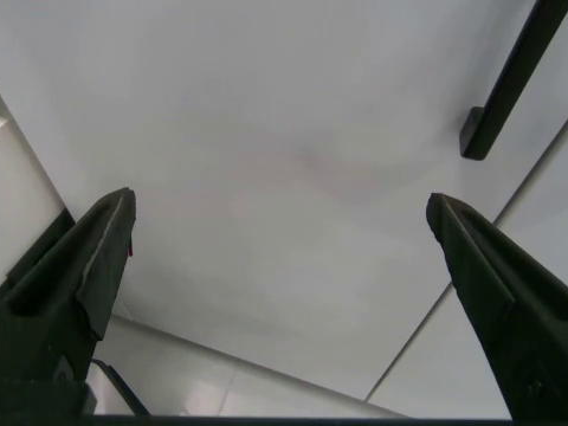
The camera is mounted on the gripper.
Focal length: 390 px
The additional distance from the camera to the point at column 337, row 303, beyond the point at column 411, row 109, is 7.1 inches.
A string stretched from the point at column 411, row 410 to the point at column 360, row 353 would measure 6.6 inches.
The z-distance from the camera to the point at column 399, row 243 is 12.5 inches.
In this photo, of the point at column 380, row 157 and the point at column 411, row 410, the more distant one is the point at column 411, row 410.
